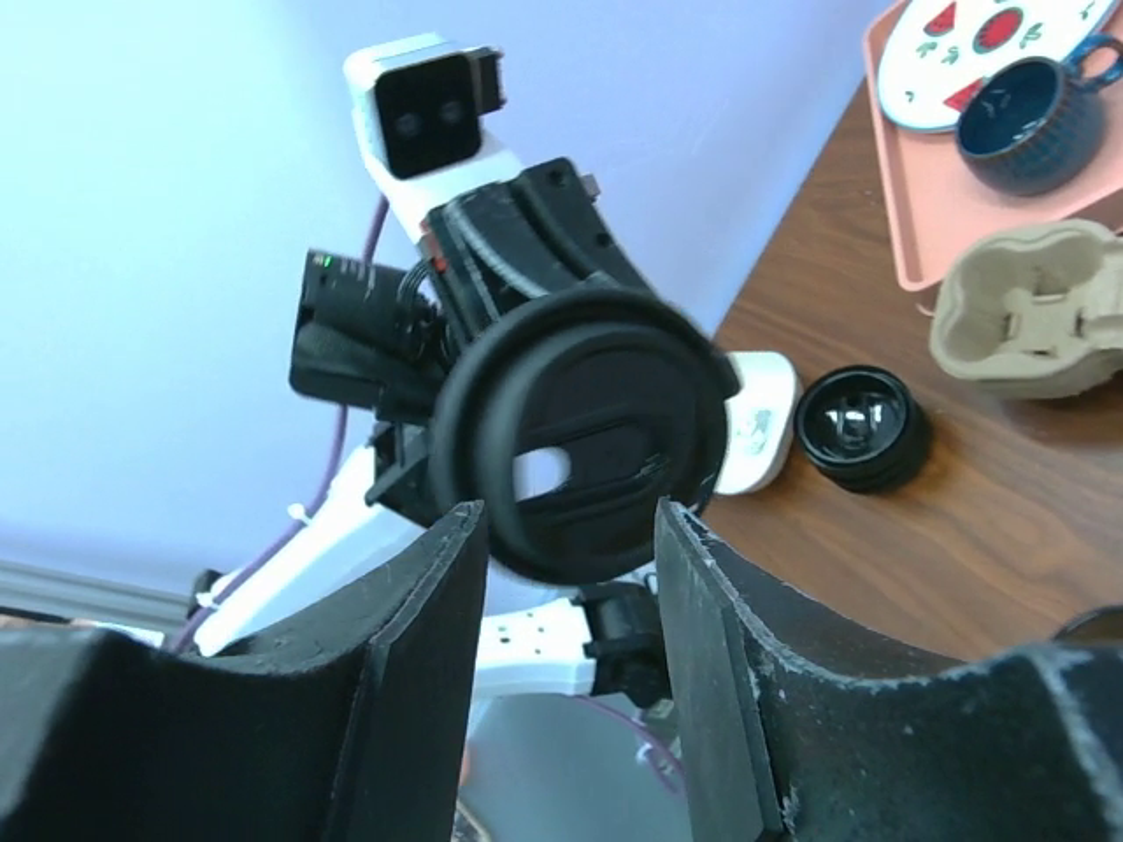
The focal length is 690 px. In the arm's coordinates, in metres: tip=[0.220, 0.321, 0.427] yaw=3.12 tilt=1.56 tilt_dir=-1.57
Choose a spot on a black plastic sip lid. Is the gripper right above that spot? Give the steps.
Black plastic sip lid: pixel (864, 430)
Going straight down, the gripper lands: right of the picture
Error right in the picture ≈ -0.101 m
Error up in the picture ≈ 0.251 m
Picture right, in the arm's axes = (cos(yaw), sin(yaw)) = (cos(3.12), sin(3.12)) = (-1.000, 0.022)
Picture up, in the arm's axes = (-sin(yaw), cos(yaw)) = (-0.022, -1.000)
Move = error right * picture right + error up * picture up = -0.101 * (-1.000, 0.022) + 0.251 * (-0.022, -1.000) = (0.095, -0.253) m
Target = tip + move = (0.220, 0.321) + (0.095, -0.253) = (0.315, 0.068) m
Length of the move = sqrt(0.095^2 + (-0.253)^2) = 0.270 m
Lined up (within 0.02 m)? 0.270 >= 0.02, so no
